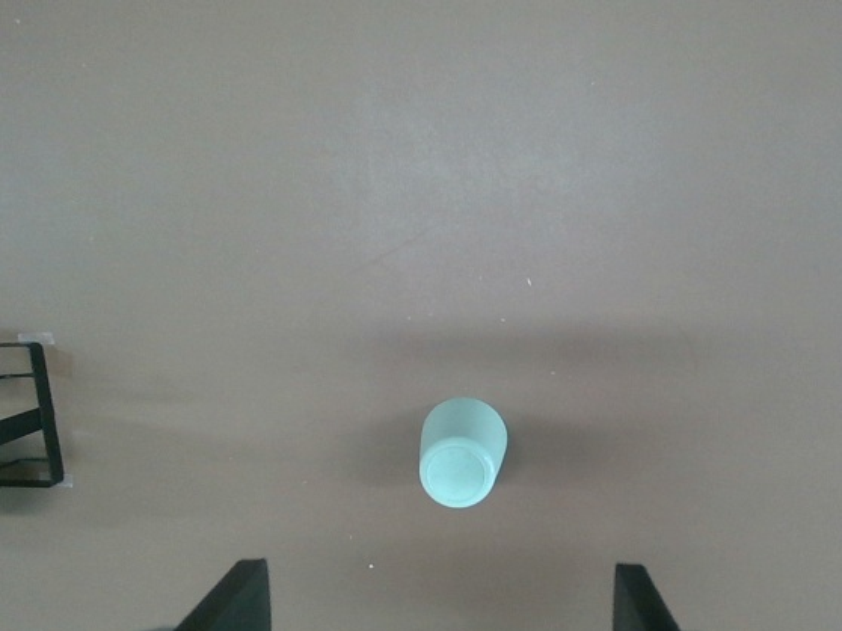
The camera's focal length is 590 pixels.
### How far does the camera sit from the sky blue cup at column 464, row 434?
44.3 cm

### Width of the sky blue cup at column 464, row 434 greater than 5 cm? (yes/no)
yes

